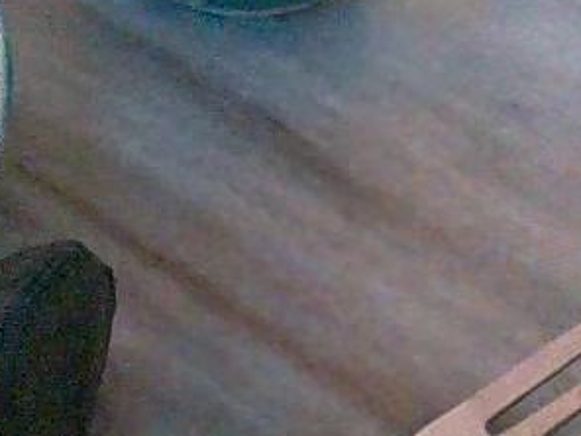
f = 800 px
Measured from the camera, the surface at [185, 213] is 0.133 m away.
The surface at [393, 30] lies at roughly 0.176 m from the camera.
The surface at [407, 65] lies at roughly 0.169 m from the camera.
As the crow flies, the surface at [458, 110] to the surface at [393, 30] is 0.027 m.
In camera coordinates, the surface at [458, 110] has a depth of 0.162 m.
The range from the camera to the surface at [468, 199] is 0.146 m.
